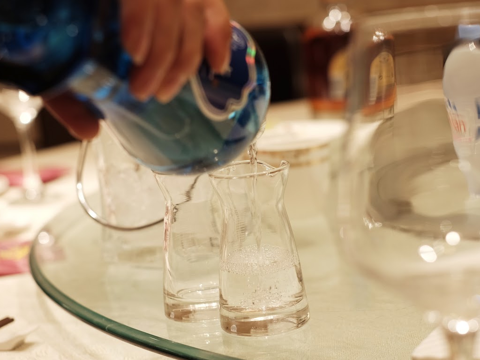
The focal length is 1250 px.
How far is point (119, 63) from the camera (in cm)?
66.5
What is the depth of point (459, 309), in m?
0.63
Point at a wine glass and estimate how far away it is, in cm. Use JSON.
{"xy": [22, 125], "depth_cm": 142.2}
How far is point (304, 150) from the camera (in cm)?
106.1
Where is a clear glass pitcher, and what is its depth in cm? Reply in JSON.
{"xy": [258, 251], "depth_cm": 84.4}
